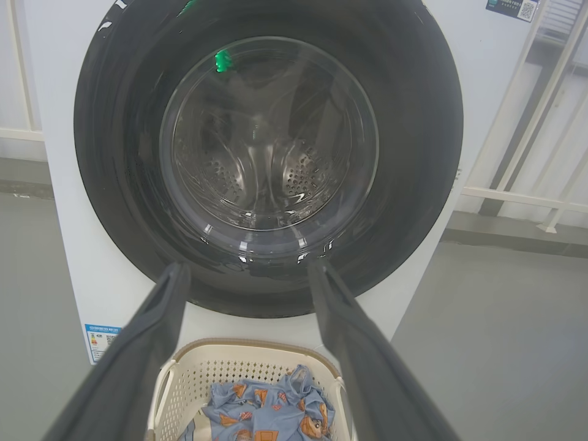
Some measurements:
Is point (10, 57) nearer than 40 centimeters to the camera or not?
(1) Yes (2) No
2
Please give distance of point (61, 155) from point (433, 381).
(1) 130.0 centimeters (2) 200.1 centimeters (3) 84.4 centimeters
3
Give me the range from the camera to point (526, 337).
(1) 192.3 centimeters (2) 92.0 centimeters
2
